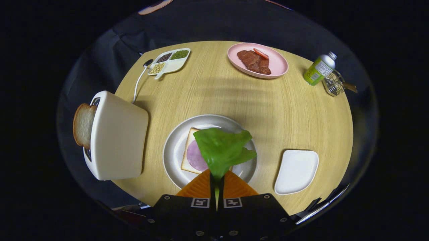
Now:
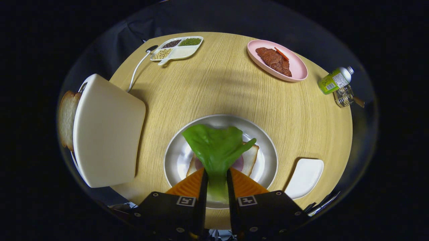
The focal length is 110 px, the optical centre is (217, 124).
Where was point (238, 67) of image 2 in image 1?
[220, 73]
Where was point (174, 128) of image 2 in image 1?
[170, 129]
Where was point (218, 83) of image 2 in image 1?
[203, 90]
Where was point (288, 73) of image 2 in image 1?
[266, 71]
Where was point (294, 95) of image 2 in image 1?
[275, 91]
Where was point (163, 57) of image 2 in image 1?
[158, 71]
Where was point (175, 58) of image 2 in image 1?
[168, 71]
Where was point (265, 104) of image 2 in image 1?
[245, 103]
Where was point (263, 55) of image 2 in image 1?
[243, 58]
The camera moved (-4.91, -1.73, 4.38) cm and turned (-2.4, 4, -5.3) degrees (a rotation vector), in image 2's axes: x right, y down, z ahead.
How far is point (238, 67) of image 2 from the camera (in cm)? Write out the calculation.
Same point in image 1: (220, 73)
Lens distortion: too large to triangulate
Depth by eye ≈ 24.7 cm
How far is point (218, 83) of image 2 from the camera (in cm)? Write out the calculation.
Same point in image 1: (203, 90)
Lens distortion: too large to triangulate
Depth by eye ≈ 23.4 cm
